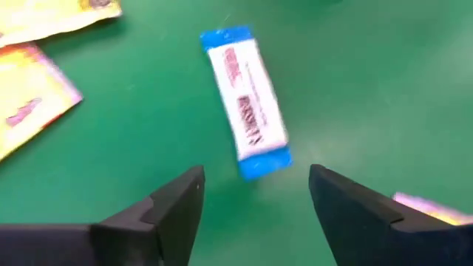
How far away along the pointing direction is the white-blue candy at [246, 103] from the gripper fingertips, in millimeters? About 50 millimeters.
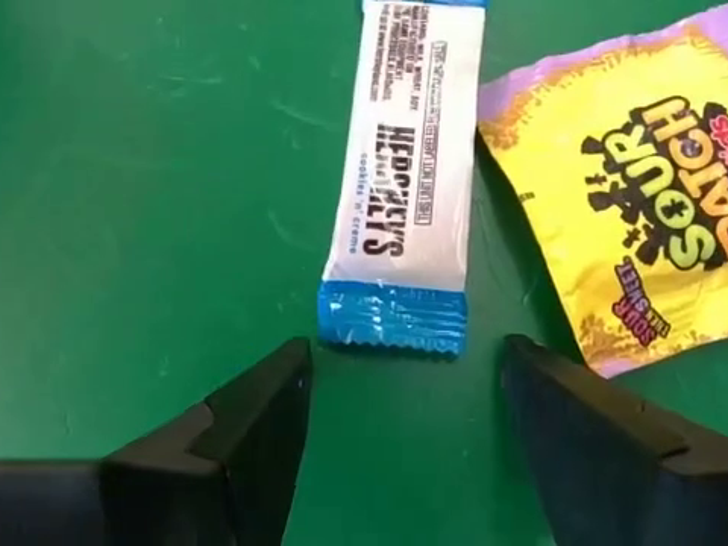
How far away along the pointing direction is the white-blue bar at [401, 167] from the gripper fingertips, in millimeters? About 14 millimeters.
